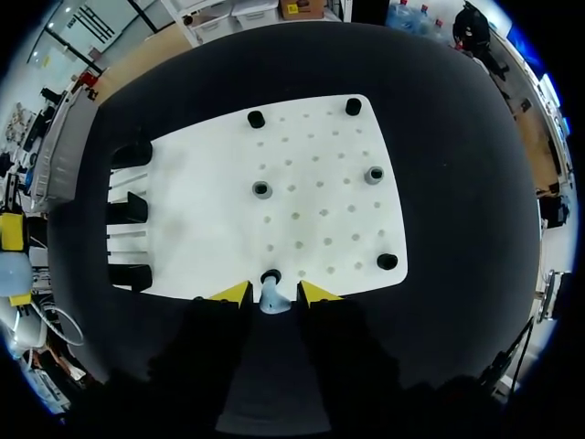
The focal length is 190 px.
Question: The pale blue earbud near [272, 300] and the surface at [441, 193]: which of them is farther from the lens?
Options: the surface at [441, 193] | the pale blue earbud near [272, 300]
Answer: the surface at [441, 193]

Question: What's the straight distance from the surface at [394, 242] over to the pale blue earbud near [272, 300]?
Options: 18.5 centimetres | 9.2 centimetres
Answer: 9.2 centimetres

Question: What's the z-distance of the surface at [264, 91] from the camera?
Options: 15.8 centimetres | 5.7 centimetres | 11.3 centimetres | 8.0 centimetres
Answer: 15.8 centimetres

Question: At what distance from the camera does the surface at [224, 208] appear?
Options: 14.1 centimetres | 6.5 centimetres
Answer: 14.1 centimetres

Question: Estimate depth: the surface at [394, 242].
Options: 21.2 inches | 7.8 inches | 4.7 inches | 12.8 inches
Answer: 4.7 inches

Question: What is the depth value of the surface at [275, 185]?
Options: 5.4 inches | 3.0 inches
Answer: 5.4 inches

